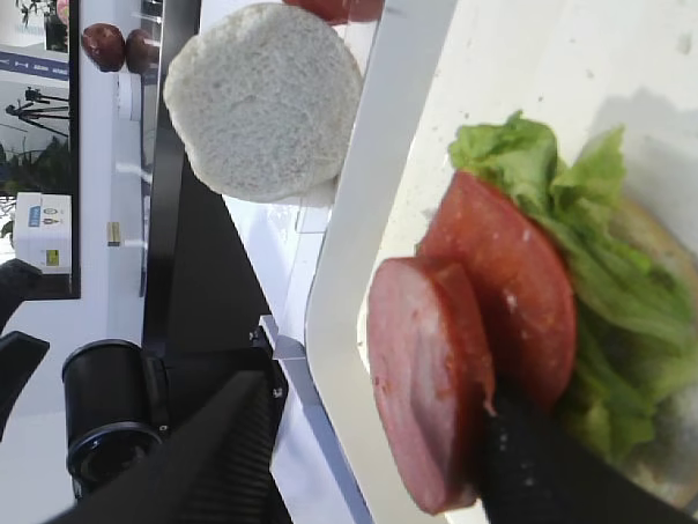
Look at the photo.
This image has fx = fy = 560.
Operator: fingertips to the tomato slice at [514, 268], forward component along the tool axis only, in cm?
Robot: 1.1 cm
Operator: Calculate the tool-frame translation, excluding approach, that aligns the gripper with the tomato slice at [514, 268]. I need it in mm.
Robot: 30 mm to the right, 29 mm up
